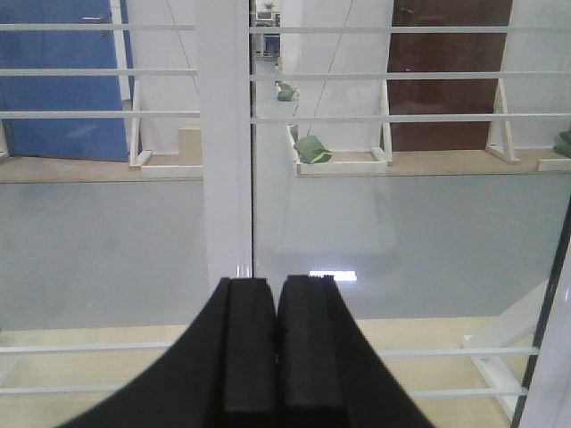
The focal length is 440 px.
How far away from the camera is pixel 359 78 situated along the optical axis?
604 mm

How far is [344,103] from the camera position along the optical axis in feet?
2.048

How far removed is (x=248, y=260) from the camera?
68.9cm

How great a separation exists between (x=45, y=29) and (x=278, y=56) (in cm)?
31.3

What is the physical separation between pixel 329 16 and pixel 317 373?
22.31 inches

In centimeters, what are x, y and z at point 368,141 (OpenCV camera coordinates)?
(13.4, -8.0, 64.4)

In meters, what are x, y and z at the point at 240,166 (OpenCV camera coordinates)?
(-0.052, -0.043, 0.630)

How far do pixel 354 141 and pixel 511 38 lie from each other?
24.7 centimetres

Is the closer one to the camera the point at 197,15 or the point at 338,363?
the point at 338,363

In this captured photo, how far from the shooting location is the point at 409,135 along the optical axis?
643 millimetres

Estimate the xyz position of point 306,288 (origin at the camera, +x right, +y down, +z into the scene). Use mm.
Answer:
(7, 21, 103)

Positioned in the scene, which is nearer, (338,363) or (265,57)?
(338,363)

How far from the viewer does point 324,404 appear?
7.1 centimetres

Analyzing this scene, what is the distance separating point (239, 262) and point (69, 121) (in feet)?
1.065

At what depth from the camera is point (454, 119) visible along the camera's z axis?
2.067ft

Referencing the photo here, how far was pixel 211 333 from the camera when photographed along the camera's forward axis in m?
0.088

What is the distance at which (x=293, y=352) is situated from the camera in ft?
0.273

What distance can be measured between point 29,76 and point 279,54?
1.154 feet

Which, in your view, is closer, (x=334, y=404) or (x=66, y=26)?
(x=334, y=404)

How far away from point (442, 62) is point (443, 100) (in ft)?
0.169

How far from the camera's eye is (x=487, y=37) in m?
0.600
